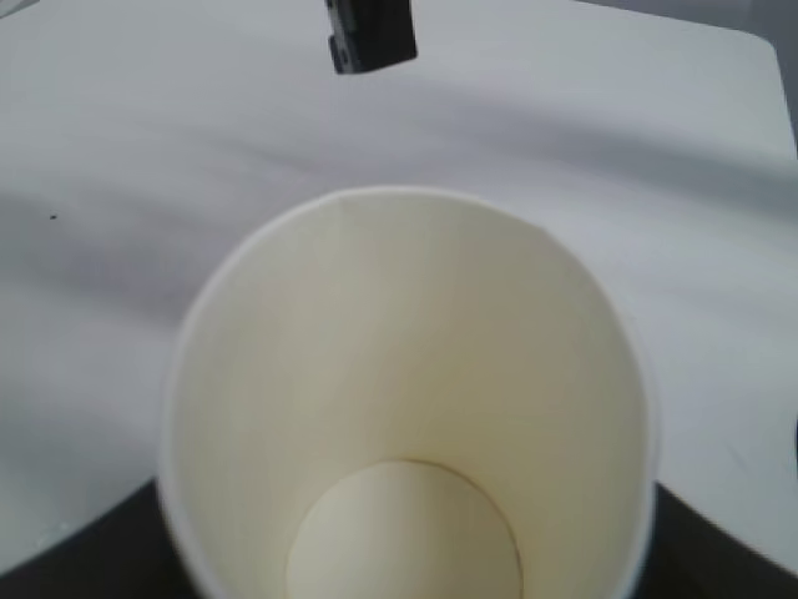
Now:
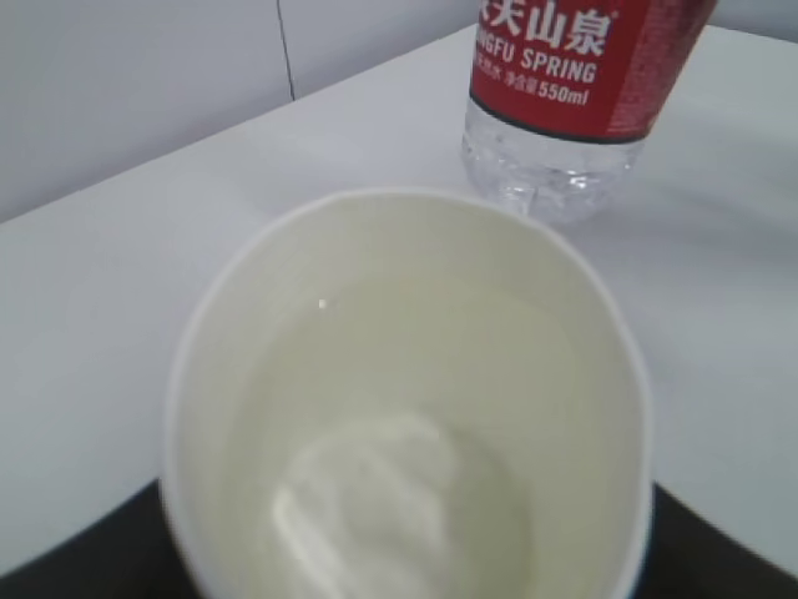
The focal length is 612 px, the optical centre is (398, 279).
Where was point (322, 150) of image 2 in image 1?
out of view
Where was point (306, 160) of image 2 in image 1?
out of view
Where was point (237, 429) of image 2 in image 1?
moved
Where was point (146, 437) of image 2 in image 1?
out of view
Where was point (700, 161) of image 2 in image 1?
[323, 88]
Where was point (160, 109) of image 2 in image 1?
out of view
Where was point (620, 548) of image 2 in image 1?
on the gripper
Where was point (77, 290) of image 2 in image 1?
out of view
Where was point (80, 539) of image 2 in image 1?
on the gripper
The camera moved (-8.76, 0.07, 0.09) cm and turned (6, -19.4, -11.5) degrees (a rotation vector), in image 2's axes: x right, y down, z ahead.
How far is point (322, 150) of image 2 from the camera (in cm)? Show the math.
Match in image 1: out of view, so can't triangulate
Depth by eye ~ 42.3 cm
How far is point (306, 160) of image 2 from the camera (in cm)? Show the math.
Match in image 1: out of view, so can't triangulate
Depth by eye ~ 41.1 cm
